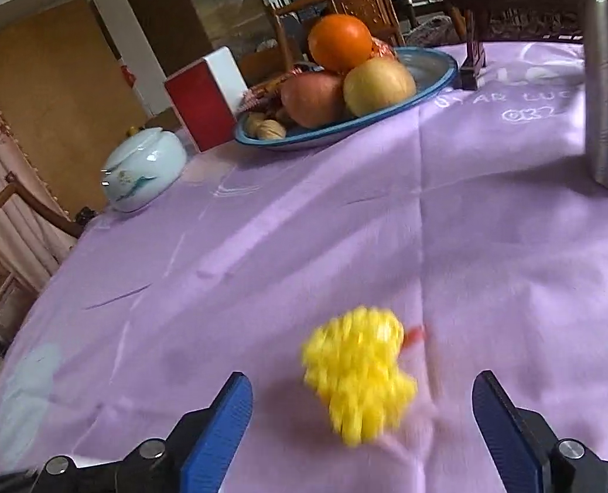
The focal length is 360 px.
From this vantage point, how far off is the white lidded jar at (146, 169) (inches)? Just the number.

18.2

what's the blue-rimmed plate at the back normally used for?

It's normally used for holding or serving food.

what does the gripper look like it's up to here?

It looks like it's lining up to pick up the bumpy yellow object on the tablecloth.

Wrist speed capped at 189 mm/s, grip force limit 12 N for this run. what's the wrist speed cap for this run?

189 mm/s

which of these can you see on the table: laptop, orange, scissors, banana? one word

Orange

